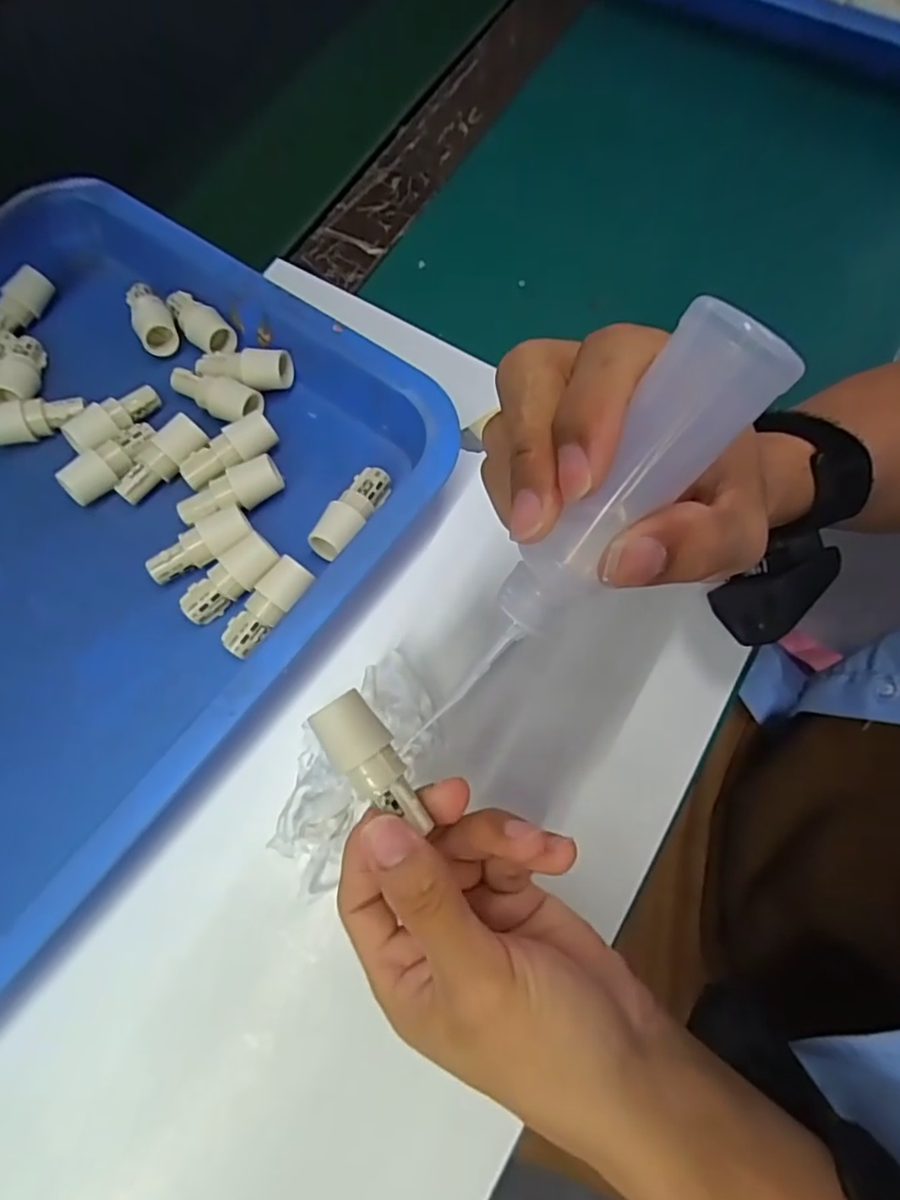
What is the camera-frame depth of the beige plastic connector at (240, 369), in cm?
35.6
